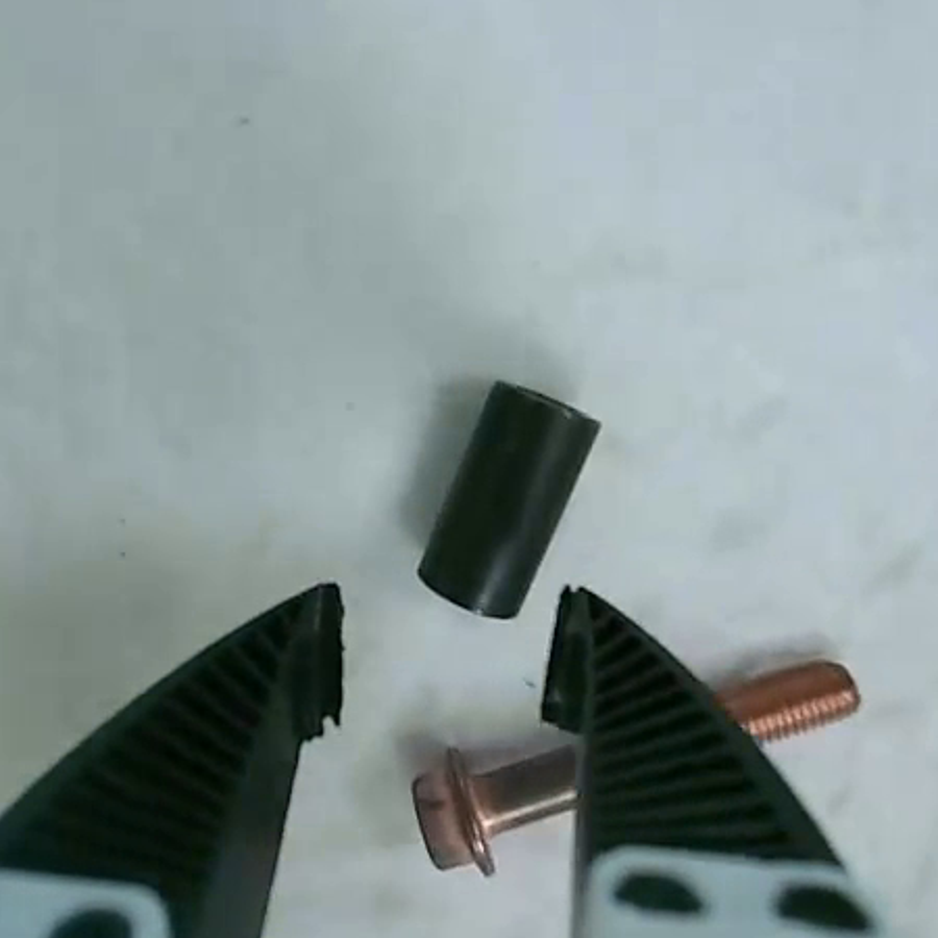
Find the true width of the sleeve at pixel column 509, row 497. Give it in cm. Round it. ~2 cm.
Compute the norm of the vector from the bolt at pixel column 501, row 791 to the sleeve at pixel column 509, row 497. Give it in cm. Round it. ~5 cm.
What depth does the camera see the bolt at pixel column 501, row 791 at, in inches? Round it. ~6 in.
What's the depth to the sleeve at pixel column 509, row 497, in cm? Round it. ~15 cm.
